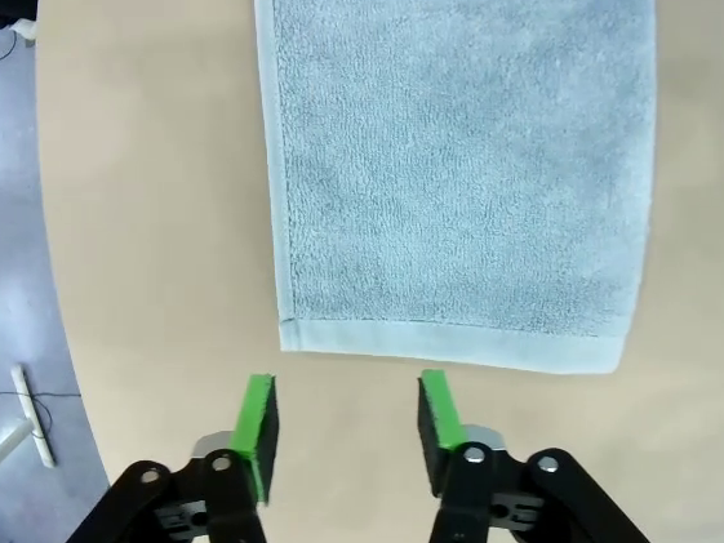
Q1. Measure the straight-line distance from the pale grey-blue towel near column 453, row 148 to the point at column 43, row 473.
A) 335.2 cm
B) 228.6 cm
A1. B)

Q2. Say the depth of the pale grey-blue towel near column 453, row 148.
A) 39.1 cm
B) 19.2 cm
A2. B)

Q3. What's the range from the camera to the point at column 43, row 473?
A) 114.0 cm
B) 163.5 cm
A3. B)

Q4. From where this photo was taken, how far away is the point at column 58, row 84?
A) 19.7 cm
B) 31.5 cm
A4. A)

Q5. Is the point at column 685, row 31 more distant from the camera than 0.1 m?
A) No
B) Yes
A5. B)

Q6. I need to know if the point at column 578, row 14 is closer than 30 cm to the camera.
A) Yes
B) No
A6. A)

